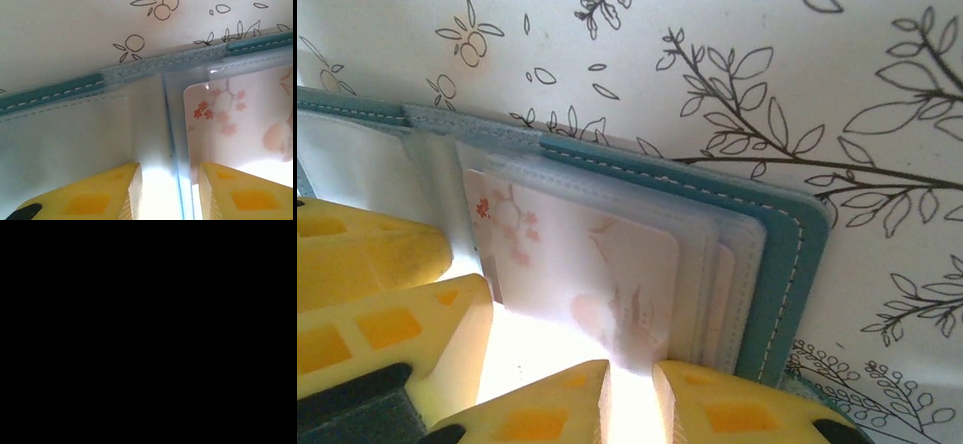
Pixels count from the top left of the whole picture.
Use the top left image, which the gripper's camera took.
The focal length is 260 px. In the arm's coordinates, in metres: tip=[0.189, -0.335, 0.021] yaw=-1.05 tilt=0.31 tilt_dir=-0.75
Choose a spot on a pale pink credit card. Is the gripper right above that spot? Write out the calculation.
Pale pink credit card: pixel (257, 112)
Where the gripper would land: (170, 171)
Error right in the picture ≈ 0.033 m
Error up in the picture ≈ 0.019 m
Picture right, in the arm's axes = (cos(yaw), sin(yaw)) = (cos(-1.05), sin(-1.05)) = (0.498, -0.867)
Picture up, in the arm's axes = (-sin(yaw), cos(yaw)) = (0.867, 0.498)
Move = error right · picture right + error up · picture up = 0.033 · (0.498, -0.867) + 0.019 · (0.867, 0.498) = (0.033, -0.019) m
Target = tip + move = (0.189, -0.335) + (0.033, -0.019) = (0.222, -0.354) m
Distance to move = √(0.033² + (-0.019)²) = 0.038 m
Lined up (within 0.02 m)? 0.038 ≥ 0.02, so no
